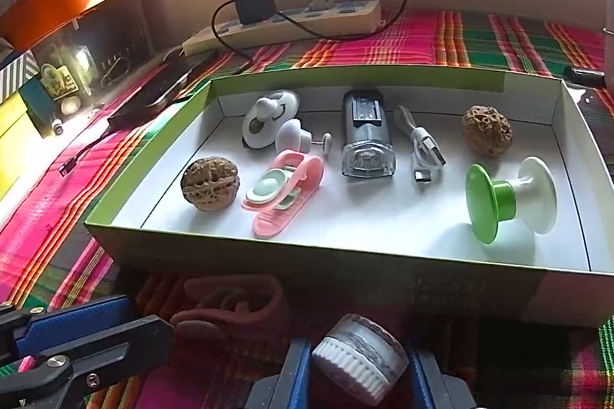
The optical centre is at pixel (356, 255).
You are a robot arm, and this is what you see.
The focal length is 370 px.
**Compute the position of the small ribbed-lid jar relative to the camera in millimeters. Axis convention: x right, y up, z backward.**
(2, -32, -103)

